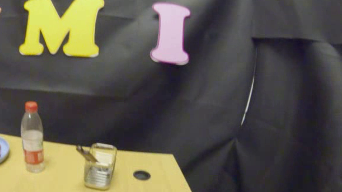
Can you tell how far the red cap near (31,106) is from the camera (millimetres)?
372 millimetres.
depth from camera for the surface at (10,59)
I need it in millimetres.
587 millimetres.
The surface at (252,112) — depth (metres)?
0.832 metres.
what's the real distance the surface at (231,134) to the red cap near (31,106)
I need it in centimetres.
85.9 centimetres.
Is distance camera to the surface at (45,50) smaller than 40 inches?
Yes.
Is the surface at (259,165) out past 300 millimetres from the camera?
Yes.
